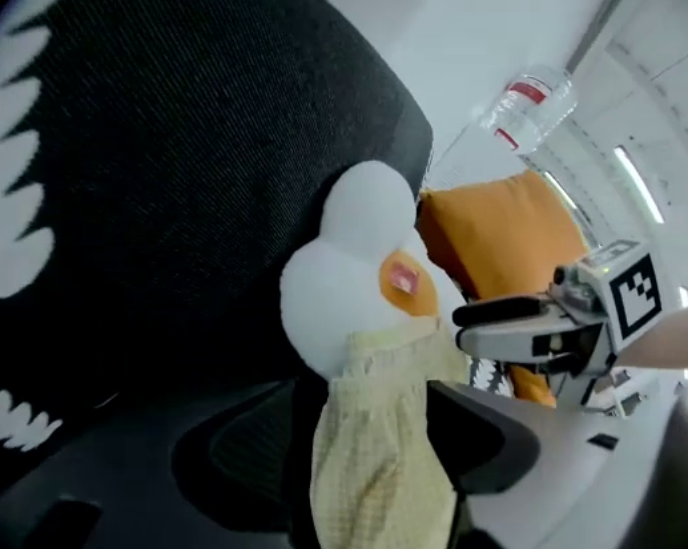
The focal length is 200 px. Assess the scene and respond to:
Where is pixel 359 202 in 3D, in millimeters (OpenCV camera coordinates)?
(14, -66, 178)

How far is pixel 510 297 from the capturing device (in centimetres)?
18.0

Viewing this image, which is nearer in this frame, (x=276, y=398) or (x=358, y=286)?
(x=276, y=398)

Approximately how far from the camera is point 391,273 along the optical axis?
0.224 meters

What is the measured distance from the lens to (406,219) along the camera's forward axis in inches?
8.89

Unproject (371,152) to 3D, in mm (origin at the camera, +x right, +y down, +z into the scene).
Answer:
(27, -130, 194)

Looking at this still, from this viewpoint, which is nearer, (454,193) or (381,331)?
(381,331)

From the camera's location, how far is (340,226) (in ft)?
0.578

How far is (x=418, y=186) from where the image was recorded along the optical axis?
0.371 meters

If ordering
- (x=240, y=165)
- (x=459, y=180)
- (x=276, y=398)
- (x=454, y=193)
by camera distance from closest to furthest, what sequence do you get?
(x=276, y=398) < (x=240, y=165) < (x=454, y=193) < (x=459, y=180)

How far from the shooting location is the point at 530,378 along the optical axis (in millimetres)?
254

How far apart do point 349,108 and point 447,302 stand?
0.282m

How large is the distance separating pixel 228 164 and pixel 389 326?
170mm

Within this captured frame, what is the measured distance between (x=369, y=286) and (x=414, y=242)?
6.41 inches

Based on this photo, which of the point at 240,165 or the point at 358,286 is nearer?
the point at 240,165

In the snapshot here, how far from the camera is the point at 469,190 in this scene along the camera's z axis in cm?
34.8

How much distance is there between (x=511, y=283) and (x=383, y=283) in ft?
0.845

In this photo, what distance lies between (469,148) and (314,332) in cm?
83.3

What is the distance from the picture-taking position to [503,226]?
29.7 centimetres

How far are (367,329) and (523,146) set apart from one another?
95.1 cm

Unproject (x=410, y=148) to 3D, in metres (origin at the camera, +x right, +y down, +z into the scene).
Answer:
(0.097, -0.194, 0.269)

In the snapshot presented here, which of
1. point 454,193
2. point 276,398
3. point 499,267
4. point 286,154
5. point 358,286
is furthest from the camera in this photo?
point 454,193

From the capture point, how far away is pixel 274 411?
0.206 feet
